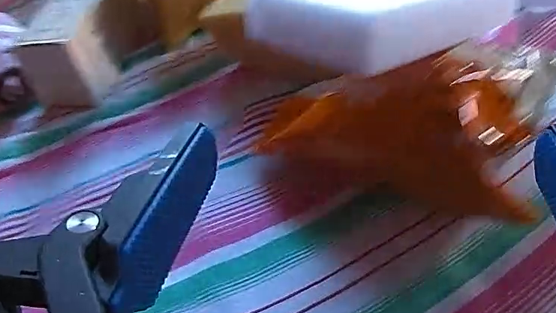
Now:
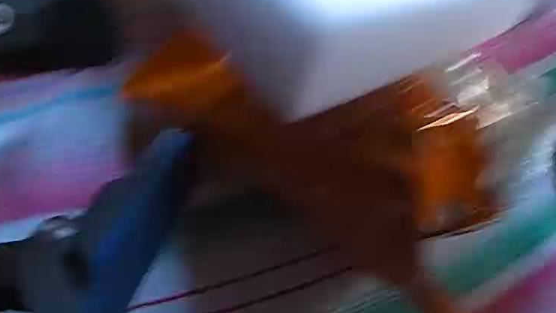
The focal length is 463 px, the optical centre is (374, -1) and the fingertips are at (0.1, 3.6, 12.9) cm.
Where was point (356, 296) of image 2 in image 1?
[464, 238]
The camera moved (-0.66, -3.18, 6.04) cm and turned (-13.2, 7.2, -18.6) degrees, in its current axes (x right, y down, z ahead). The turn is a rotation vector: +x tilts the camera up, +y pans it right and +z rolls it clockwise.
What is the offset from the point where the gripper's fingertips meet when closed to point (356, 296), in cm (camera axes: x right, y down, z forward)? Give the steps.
In image 1: (464, 238)
Lens distortion: noticeable, but triangulation still works here
Corrected for the turn = (464, 238) rotated by (13.2, -7.2, 18.6) degrees = (344, 121)
Shift in y = 121 − 296 = -175 px
Pixels from centre = 121 − (-1) = 122 px
Depth = (focal length × move down − pixels from centre × move ahead) / shift = (463 × (-3.18) − 122 × 6.04) / (-175) = (-1472.34 − 736.88) / (-175) = -2209.22 / (-175) = 12.6 cm
Right of the camera ≈ -0.6 cm
Down from the camera ≈ 9.5 cm
From the fingertips = (right, down, depth) − fingertips = (-0.6, 9.5, 12.6) − (0.1, 3.6, 12.9) = (-0.7, 5.9, -0.3) cm
Between the fingers? no
